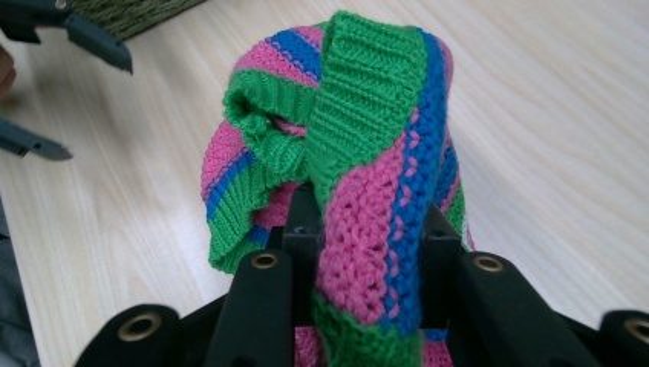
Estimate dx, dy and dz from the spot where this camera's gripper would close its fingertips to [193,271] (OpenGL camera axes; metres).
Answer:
(-0.095, -0.052, -0.108)

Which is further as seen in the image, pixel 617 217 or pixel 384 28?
pixel 617 217

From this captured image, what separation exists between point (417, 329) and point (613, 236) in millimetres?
202

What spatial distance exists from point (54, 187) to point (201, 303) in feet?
0.514

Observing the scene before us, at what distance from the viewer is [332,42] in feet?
0.291

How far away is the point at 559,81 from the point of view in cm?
24.0

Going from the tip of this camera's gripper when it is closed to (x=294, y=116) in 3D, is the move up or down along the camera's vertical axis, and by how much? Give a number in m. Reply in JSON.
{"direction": "up", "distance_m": 0.026}

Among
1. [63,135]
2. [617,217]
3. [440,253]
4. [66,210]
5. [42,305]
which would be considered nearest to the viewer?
[440,253]

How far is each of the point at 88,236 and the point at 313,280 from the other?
23.4cm

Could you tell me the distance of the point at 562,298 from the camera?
0.625ft

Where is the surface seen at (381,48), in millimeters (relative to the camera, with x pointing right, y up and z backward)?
(14, 34, -82)

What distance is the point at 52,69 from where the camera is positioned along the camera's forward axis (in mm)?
302

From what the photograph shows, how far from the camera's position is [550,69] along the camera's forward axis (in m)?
0.244

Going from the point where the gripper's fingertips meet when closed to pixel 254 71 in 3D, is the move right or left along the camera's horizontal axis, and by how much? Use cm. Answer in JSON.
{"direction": "left", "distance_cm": 3.0}

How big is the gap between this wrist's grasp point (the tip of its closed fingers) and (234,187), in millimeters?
41

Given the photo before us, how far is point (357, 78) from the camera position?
0.084 meters

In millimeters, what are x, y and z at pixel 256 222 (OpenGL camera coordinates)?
(-25, -15, -125)

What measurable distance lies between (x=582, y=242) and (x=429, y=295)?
0.184 meters

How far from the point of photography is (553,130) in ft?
0.745

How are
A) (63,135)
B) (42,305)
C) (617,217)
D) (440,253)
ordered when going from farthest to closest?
(63,135), (42,305), (617,217), (440,253)

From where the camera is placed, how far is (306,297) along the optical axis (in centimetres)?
7.5

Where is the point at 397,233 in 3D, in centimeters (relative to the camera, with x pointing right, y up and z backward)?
(1.5, -1.1, -7.0)

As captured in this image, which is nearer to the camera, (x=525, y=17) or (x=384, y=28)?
(x=384, y=28)

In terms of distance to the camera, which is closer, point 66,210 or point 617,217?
point 617,217

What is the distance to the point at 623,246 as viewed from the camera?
196 millimetres

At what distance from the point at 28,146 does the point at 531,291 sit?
0.238 m

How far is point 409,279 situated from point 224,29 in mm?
295
